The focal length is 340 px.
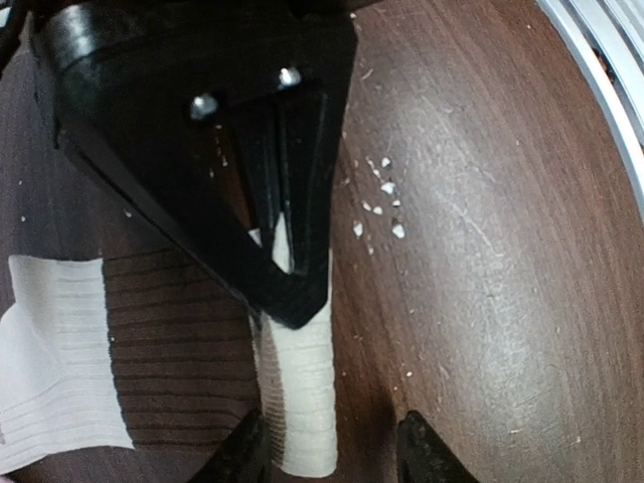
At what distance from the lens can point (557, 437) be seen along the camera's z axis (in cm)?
9.7

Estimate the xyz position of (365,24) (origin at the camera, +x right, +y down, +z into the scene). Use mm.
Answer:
(14, -91, 115)

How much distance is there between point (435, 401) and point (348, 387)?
1.18 inches

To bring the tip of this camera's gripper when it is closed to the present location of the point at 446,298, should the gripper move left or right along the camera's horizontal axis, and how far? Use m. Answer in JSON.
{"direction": "right", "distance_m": 0.036}

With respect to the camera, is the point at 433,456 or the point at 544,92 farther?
the point at 544,92

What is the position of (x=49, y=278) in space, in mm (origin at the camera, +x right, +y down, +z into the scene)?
(-129, 12, 118)

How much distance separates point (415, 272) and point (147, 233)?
9.8 centimetres

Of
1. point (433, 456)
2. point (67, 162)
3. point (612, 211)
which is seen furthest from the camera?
point (67, 162)

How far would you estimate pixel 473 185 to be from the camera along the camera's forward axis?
0.11m

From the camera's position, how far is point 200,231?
2.39 inches

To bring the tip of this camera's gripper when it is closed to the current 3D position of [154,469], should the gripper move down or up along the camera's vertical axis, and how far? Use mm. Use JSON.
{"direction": "down", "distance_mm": 39}

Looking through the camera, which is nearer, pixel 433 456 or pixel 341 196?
pixel 433 456

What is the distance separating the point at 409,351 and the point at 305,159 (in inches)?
2.70

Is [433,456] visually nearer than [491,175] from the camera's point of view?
Yes

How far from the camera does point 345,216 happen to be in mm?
110

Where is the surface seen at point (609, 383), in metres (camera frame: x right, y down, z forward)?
(0.111, 0.053, 0.096)

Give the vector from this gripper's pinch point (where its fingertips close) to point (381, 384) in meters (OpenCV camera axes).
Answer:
(0.016, -0.009, 0.012)

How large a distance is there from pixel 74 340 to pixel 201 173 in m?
0.12

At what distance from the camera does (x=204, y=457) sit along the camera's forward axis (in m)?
0.11

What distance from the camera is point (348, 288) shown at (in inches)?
4.26

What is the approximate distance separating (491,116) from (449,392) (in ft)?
0.33

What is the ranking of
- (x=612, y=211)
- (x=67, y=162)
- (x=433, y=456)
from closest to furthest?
(x=433, y=456) → (x=612, y=211) → (x=67, y=162)

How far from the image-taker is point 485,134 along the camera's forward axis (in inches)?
4.25

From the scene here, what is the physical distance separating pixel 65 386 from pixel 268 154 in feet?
0.47

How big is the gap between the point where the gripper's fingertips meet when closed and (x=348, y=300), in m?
0.04

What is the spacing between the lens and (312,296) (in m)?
0.09

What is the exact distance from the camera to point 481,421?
0.331 ft
